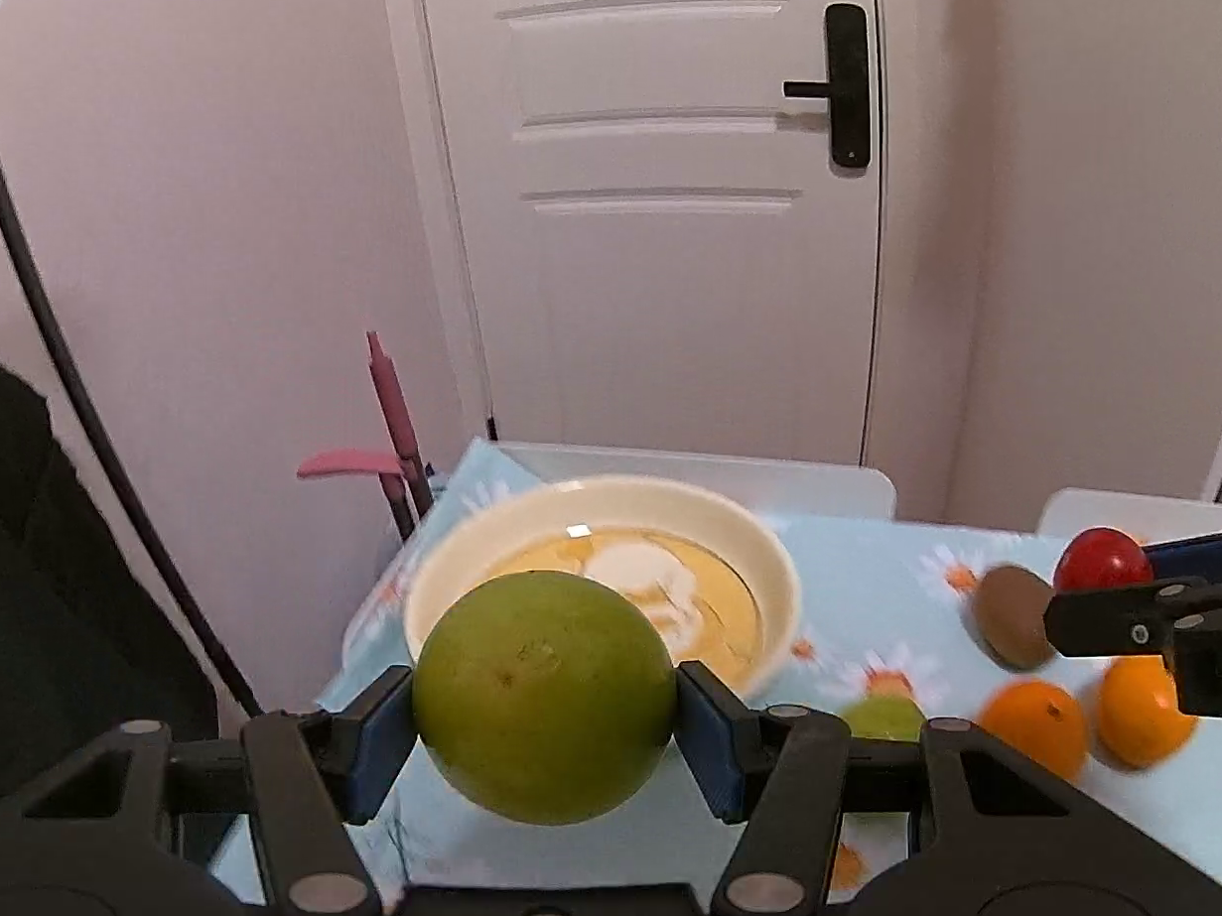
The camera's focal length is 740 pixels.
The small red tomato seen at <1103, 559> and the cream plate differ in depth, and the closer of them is the small red tomato.
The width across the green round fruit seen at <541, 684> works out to 4.8 cm.
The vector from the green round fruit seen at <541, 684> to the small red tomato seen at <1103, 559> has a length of 16.1 cm.
